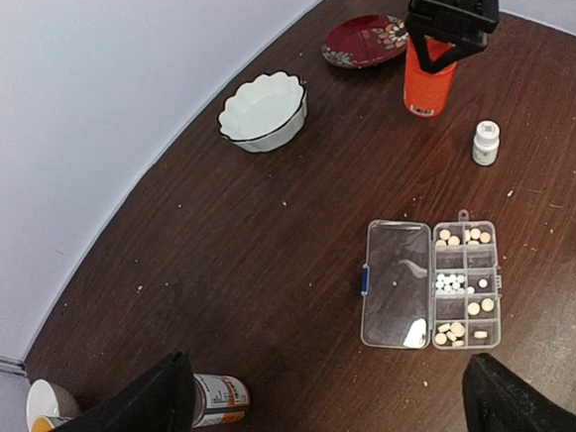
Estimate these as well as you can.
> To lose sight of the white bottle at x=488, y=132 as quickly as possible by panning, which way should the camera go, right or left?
left
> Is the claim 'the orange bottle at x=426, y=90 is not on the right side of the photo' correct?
no
